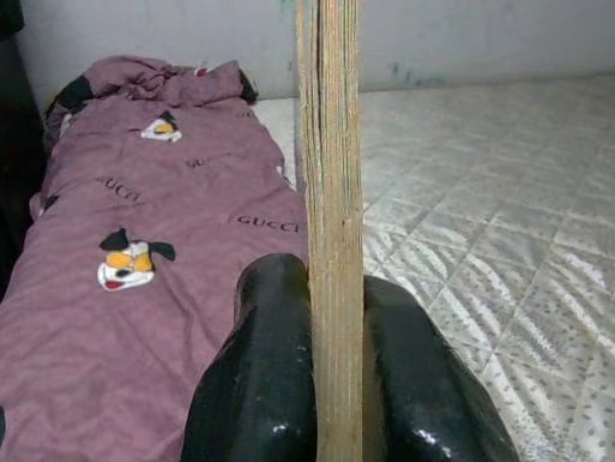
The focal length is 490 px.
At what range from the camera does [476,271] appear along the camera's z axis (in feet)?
2.269

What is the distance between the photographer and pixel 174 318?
578mm

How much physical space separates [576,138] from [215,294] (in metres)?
0.925

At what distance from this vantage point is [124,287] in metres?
0.640

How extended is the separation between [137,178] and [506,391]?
0.692m

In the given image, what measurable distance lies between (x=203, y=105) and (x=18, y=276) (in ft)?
2.121

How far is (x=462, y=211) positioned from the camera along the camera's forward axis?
83.2 centimetres

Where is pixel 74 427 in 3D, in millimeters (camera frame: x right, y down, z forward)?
(-222, 188, 446)

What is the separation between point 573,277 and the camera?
681 millimetres

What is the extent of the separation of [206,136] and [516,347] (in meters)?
0.725

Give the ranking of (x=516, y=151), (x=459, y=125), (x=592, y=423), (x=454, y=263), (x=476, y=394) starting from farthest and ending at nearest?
(x=459, y=125) > (x=516, y=151) > (x=454, y=263) > (x=592, y=423) > (x=476, y=394)

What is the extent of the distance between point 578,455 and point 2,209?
3.595 feet

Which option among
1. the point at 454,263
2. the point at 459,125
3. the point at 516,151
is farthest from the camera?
the point at 459,125

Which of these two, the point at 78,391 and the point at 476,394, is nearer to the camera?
the point at 476,394

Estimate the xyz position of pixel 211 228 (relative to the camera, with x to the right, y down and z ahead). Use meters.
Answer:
(-0.148, -0.003, 0.746)

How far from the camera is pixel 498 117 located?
123.3cm

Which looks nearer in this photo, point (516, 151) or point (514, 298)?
point (514, 298)

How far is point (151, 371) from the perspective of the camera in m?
0.506

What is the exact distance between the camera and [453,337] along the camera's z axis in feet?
1.908

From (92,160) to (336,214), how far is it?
957mm

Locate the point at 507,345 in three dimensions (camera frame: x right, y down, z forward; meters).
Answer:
(0.235, 0.134, 0.572)

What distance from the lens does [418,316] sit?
74 mm

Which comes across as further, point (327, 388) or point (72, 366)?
point (72, 366)
